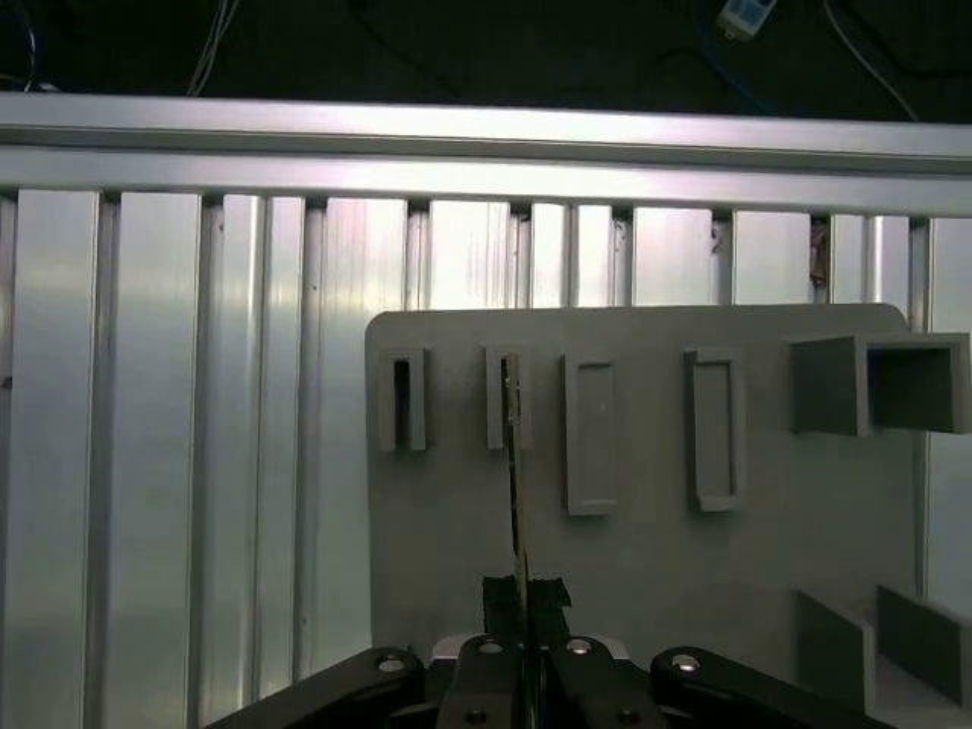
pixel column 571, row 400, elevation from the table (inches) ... 0.7
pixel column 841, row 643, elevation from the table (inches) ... 1.4
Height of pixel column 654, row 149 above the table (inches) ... 0.0
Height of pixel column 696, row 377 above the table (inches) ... 0.6
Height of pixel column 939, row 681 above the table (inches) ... 1.4
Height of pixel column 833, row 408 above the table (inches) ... 1.3
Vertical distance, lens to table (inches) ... 9.2
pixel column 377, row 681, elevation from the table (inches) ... 5.2
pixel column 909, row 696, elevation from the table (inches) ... 1.4
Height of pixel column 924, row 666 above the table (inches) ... 1.2
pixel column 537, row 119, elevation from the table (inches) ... 0.0
